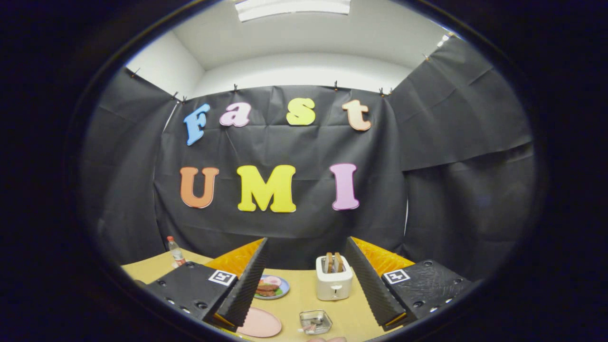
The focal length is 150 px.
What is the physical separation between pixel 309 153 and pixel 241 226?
63.8cm

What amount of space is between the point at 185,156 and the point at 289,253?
102.0cm

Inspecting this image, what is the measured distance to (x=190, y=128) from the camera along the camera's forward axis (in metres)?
0.880

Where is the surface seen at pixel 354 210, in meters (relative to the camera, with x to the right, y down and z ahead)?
(0.265, 0.246, 0.827)

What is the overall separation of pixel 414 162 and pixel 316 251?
2.613ft

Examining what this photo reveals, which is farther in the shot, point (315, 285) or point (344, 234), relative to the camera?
point (344, 234)

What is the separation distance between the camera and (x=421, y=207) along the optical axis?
0.642 metres

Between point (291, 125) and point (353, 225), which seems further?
point (291, 125)

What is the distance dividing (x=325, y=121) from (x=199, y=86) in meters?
1.565

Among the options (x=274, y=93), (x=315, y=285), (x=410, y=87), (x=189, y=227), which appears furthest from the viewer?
(x=274, y=93)

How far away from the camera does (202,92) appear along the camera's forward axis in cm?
107.0

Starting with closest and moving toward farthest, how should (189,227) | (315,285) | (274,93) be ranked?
1. (315,285)
2. (189,227)
3. (274,93)

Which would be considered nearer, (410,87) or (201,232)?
(410,87)

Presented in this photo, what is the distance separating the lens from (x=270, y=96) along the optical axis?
988mm

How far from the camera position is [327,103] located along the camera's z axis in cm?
97.5

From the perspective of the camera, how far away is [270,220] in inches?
31.32

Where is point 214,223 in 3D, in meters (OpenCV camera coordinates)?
(-0.572, 0.359, 0.757)

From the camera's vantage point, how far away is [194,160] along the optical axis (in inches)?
32.72

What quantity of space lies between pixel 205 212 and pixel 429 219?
4.175ft

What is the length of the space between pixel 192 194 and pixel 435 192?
4.617 ft

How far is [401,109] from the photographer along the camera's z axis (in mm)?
772

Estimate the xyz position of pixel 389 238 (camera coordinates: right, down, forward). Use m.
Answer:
(0.495, 0.457, 0.752)

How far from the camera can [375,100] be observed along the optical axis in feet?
3.044
